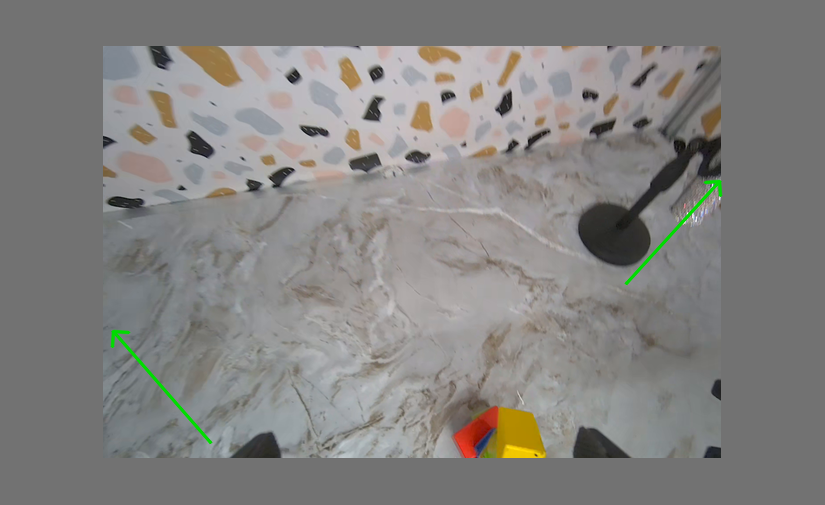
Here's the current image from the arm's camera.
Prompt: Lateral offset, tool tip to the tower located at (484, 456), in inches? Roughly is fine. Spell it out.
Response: Right: two inches.

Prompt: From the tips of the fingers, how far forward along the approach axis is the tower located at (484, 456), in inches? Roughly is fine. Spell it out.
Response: Five inches.

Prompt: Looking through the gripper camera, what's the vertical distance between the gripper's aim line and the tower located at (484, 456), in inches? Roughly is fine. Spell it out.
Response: Down: seven inches.

